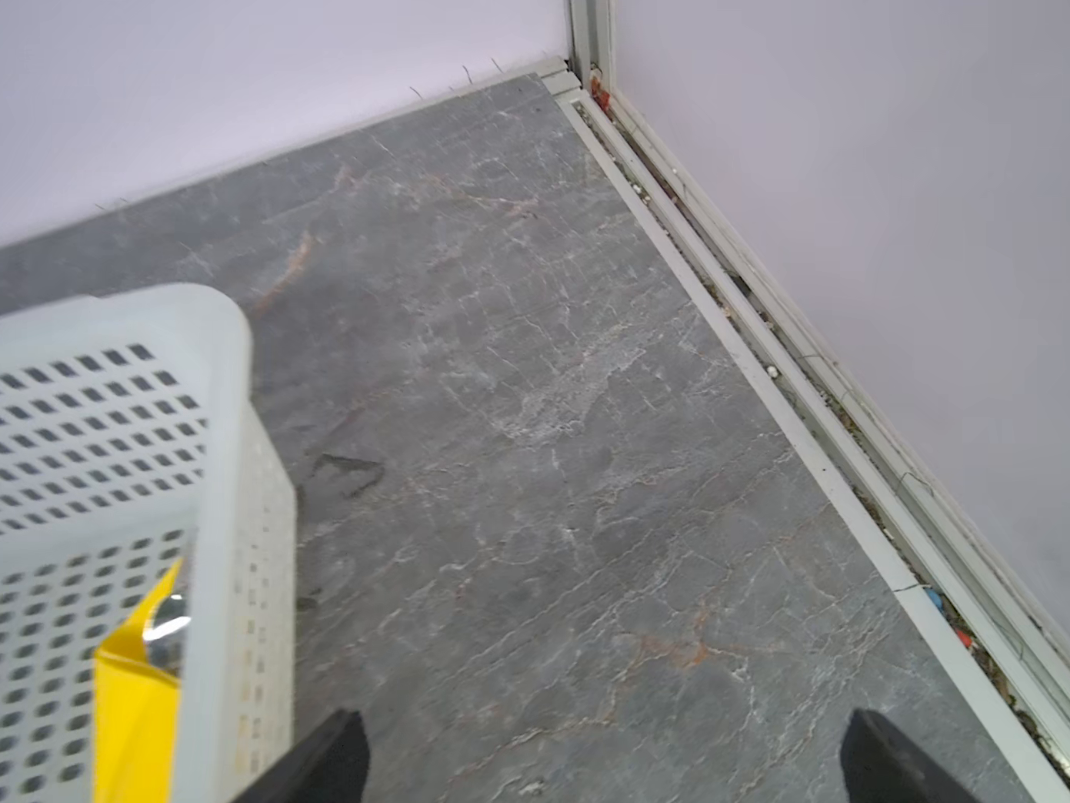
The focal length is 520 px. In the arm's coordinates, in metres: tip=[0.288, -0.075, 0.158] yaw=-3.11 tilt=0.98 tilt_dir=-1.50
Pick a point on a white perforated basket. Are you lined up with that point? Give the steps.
White perforated basket: pixel (63, 444)
Going straight down, the gripper lands at: (616, 748)
Gap right in the image ≈ -0.251 m
Gap up in the image ≈ 0.117 m
Image right, in the arm's axes = (cos(yaw), sin(yaw)) = (cos(-3.11), sin(-3.11)) = (-1.000, -0.032)
Image up, in the arm's axes = (-sin(yaw), cos(yaw)) = (0.032, -1.000)
Move = gap right · image right + gap up · image up = -0.251 · (-1.000, -0.032) + 0.117 · (0.032, -1.000) = (0.255, -0.109) m
Goal = tip + move = (0.288, -0.075) + (0.255, -0.109) = (0.543, -0.184) m
Length of the move = √(0.255² + (-0.109)²) = 0.277 m
Lined up (within 0.02 m)? 0.277 ≥ 0.02, so no
